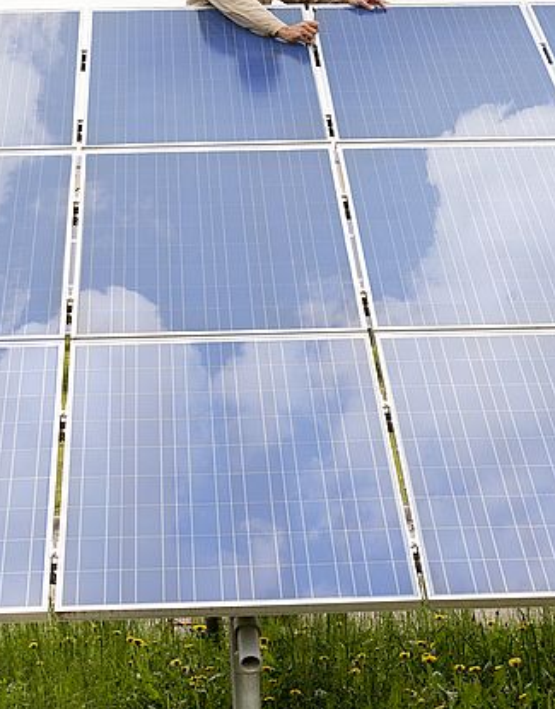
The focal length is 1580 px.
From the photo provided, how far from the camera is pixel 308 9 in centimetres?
952

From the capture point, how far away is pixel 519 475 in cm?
681

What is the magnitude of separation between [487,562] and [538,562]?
0.72 feet

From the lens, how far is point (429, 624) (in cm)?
877

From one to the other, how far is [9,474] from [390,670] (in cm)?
247

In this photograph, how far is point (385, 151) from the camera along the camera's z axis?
8460mm

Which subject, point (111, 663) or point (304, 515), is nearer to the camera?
point (304, 515)

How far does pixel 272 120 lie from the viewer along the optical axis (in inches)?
338

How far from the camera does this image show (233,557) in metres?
6.41

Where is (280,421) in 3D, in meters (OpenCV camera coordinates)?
(0.02, 0.29, 6.91)

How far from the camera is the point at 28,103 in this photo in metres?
8.76

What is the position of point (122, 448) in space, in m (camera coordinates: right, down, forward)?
(-0.67, 0.40, 6.80)

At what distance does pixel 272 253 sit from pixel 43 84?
2004 millimetres

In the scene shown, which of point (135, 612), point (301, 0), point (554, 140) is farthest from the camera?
point (301, 0)

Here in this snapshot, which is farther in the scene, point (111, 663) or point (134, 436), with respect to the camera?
point (111, 663)

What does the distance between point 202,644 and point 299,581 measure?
7.65 ft

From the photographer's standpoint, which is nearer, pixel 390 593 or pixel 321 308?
pixel 390 593

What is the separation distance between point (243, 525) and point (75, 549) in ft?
2.25

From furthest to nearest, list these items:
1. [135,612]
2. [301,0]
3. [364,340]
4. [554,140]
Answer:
[301,0], [554,140], [364,340], [135,612]

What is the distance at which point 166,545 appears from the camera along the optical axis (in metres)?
6.43

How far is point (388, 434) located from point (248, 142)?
223 cm

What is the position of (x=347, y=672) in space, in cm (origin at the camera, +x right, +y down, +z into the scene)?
(36, 162, 807)

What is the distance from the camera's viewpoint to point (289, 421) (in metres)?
6.91
